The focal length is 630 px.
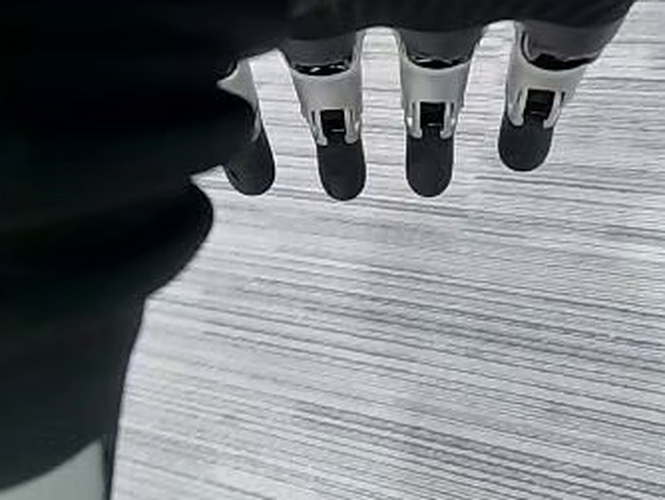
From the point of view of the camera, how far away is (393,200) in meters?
0.684

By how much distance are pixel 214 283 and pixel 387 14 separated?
0.706 meters

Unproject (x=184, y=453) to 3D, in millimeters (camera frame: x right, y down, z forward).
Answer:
(-168, 232, 755)

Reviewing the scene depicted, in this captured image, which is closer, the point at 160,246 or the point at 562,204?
the point at 160,246

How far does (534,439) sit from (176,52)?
59.8 centimetres

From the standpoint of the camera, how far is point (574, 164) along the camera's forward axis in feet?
1.972

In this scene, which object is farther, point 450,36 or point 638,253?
point 638,253

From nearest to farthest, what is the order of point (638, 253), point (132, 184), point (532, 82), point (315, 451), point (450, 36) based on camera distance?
point (132, 184) → point (450, 36) → point (532, 82) → point (638, 253) → point (315, 451)

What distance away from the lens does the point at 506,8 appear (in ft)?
0.275

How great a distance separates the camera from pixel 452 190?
0.654 meters

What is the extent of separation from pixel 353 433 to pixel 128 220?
63.4 centimetres

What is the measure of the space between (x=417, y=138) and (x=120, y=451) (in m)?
0.732

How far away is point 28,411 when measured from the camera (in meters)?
0.065

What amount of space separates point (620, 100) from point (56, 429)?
2.065 ft

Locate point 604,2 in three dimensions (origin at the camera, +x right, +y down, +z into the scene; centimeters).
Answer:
(3.7, -3.4, 8.2)

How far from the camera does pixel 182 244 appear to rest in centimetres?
6.9

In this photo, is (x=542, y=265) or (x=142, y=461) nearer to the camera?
(x=542, y=265)

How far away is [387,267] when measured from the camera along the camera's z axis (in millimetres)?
675

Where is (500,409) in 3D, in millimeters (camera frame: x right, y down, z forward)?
(163, 153, 601)

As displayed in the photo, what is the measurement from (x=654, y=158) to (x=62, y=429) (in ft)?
1.992

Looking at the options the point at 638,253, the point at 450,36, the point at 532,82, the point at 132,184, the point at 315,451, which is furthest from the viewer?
the point at 315,451

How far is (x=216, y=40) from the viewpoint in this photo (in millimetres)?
58

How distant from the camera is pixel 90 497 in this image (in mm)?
77
